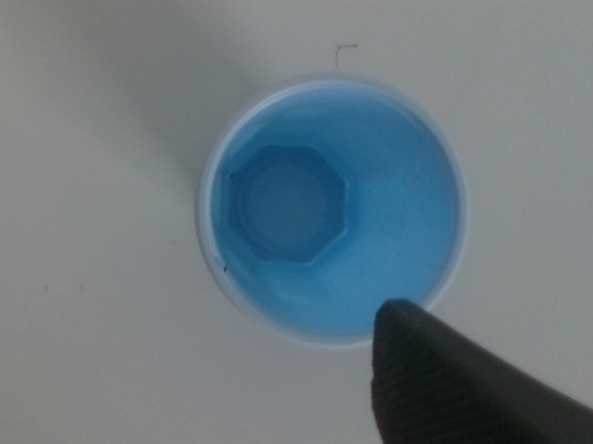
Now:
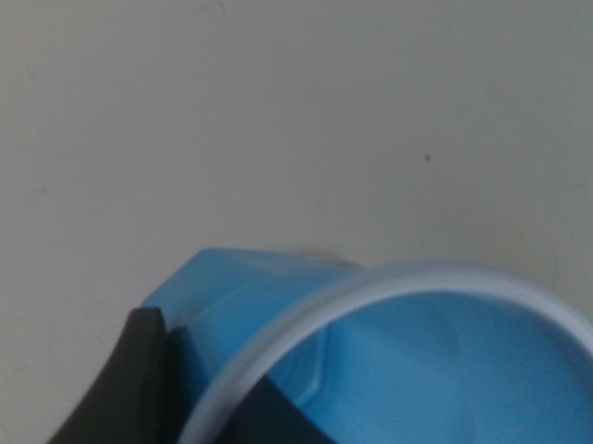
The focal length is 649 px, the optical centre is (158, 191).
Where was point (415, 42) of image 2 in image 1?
out of view
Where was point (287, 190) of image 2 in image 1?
out of view
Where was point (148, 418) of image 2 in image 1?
on the gripper
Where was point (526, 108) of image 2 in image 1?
out of view
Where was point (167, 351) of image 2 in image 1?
on the gripper
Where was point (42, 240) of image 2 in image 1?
out of view
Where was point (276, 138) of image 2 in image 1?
out of view
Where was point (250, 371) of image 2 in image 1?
on the gripper
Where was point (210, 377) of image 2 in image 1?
on the gripper
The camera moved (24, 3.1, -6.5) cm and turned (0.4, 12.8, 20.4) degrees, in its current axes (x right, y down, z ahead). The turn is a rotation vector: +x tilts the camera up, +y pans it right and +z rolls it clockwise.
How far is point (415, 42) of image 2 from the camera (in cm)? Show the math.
Same point in image 1: out of view, so can't triangulate
Estimated depth: about 41.3 cm
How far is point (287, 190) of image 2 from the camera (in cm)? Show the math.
Same point in image 1: out of view, so can't triangulate
Estimated depth: about 38.6 cm
